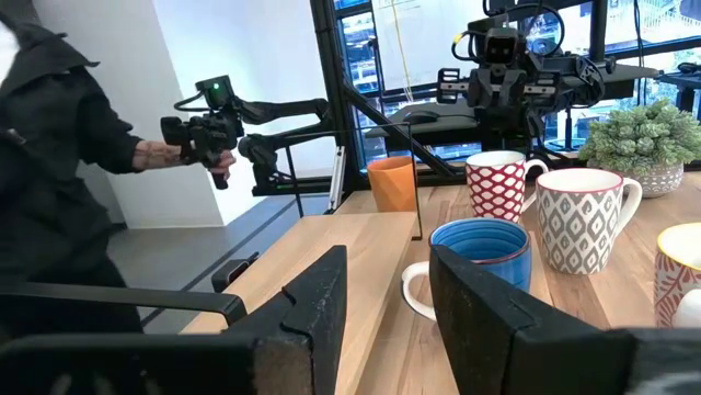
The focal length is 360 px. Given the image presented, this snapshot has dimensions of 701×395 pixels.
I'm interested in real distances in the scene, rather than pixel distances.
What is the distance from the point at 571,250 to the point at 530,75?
0.306 metres

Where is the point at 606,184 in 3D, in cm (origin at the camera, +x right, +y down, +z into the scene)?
(27.8, -1.5, 39.5)

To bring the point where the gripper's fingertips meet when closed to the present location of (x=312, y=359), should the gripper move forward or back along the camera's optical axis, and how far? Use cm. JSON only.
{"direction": "back", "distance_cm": 5.0}

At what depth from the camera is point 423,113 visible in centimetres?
119.2

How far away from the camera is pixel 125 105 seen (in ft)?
9.964

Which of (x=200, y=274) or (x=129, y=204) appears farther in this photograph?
(x=129, y=204)

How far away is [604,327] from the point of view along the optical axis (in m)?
0.327

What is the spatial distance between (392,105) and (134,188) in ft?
8.725

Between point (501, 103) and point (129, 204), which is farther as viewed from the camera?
point (129, 204)

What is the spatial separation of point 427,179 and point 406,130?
0.396 meters

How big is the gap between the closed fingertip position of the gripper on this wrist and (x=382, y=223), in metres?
0.421

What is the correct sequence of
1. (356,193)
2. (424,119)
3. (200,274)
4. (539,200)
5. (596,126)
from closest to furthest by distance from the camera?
(539,200) < (596,126) < (356,193) < (424,119) < (200,274)

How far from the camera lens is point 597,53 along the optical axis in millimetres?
1277

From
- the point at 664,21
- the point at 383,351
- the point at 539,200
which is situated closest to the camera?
the point at 383,351

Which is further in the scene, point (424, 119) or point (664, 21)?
point (664, 21)

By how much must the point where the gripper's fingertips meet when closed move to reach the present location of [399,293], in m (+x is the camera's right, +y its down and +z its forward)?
(0.040, 0.098, 0.325)

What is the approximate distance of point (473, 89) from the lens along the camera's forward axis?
0.564 meters

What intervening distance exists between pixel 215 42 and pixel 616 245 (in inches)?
132.25

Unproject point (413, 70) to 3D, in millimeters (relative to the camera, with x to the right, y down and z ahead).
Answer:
(534, -1223, 3423)

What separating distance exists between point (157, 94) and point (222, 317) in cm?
312.3

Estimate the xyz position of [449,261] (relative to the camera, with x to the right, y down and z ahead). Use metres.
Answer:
(0.023, 0.016, 0.090)

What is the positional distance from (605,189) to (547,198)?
0.181ft

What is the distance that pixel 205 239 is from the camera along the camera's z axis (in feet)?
9.880

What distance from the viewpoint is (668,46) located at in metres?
2.719

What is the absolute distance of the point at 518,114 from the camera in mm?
666

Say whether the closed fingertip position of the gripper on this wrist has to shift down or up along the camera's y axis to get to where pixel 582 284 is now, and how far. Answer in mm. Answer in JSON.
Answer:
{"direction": "down", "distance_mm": 78}

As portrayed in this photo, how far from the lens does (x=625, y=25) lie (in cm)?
270.2
